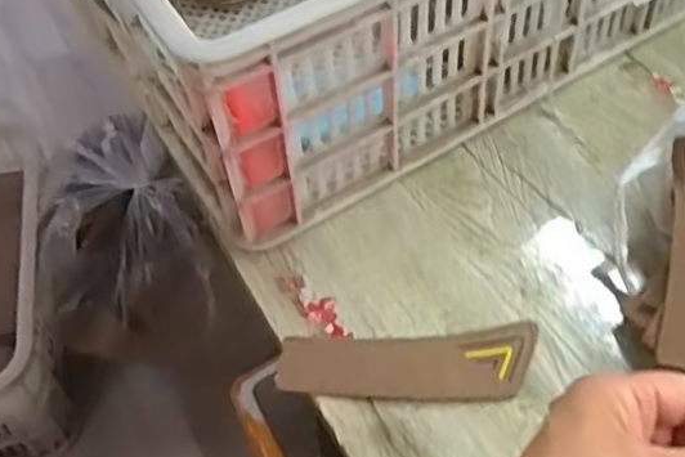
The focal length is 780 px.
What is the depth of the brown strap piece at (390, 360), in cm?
46.5
